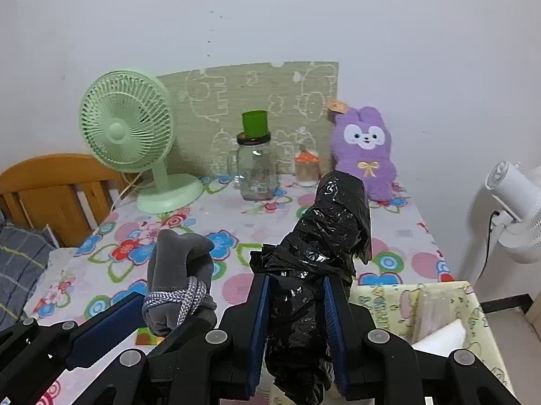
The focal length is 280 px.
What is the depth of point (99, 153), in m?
0.466
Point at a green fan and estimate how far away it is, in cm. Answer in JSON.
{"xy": [126, 115], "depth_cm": 42.0}
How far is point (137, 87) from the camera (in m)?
0.406
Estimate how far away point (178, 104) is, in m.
0.633
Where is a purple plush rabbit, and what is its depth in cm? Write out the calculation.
Pixel: (360, 140)
Endpoints: (335, 160), (390, 151)
Span in pixels = sqrt((390 - 335)^2 + (160 - 151)^2) = 56 px
Physical span: about 12.2 cm
Distance = focal length * physical span / span in pixels = 280 * 12.2 / 56 = 61.0 cm
